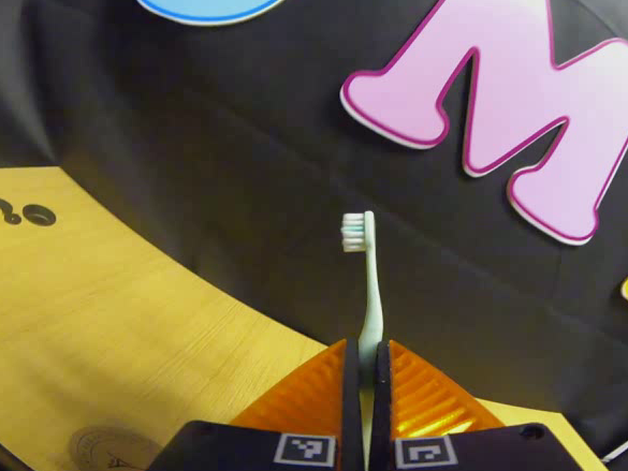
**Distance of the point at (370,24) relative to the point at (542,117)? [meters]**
approximately 0.222 m

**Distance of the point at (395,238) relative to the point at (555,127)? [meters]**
approximately 0.236 m

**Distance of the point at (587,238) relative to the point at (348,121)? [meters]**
approximately 0.338 m

